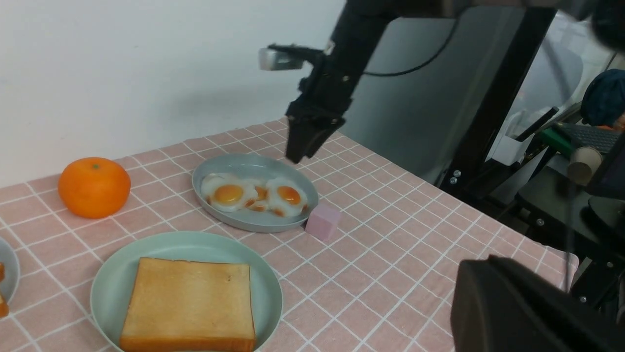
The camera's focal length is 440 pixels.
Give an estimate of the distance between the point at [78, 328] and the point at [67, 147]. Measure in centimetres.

I get 27.5 centimetres.

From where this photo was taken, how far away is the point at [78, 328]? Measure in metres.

Its depth is about 0.405 metres.

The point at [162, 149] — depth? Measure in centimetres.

Somewhere near 72.2 centimetres.

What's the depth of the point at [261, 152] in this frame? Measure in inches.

The depth is 31.7 inches.

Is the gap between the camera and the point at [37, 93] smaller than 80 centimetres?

Yes

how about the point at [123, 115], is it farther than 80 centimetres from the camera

No

